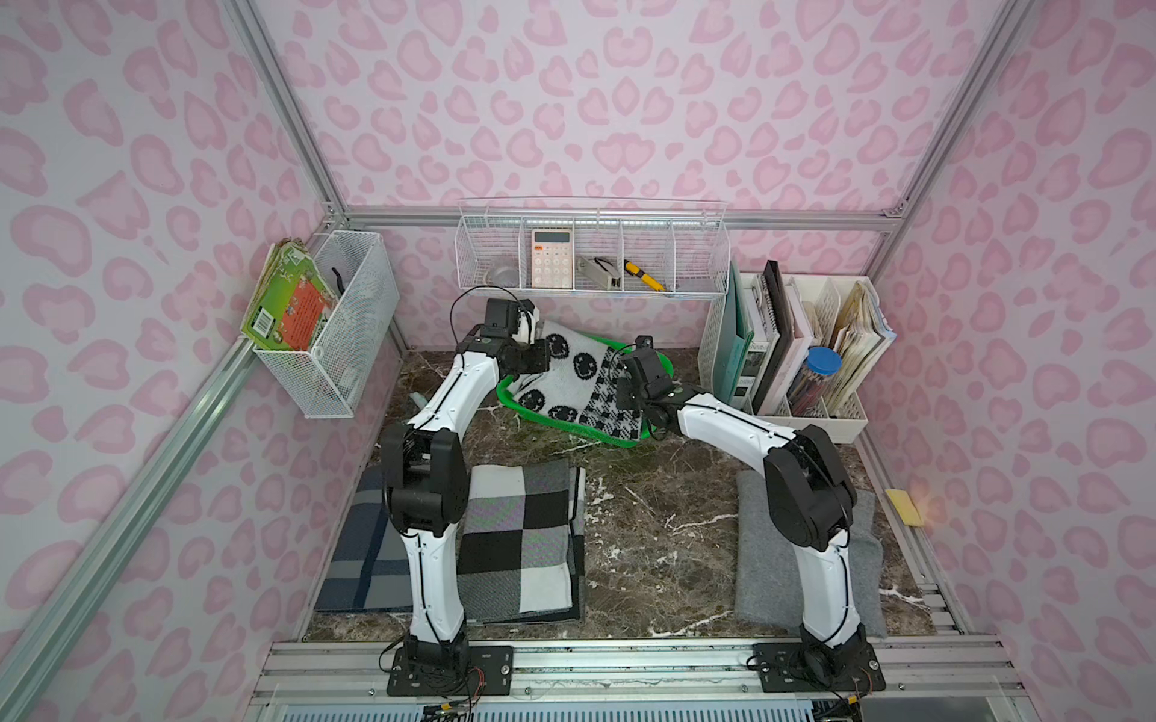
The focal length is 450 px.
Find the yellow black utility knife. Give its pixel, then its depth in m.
(650, 281), 0.992 m
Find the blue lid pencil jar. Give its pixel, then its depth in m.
(807, 396), 0.981 m
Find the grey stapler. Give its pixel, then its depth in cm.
(609, 277), 91.3 cm
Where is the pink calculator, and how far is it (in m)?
(552, 248), 0.964 m
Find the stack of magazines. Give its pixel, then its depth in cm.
(863, 332), 88.8 cm
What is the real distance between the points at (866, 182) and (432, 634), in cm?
114.6
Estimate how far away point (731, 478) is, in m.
0.973
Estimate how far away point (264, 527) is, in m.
0.769
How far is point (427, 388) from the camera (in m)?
1.153
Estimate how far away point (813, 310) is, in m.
1.031
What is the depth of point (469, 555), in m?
0.871
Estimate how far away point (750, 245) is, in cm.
104.1
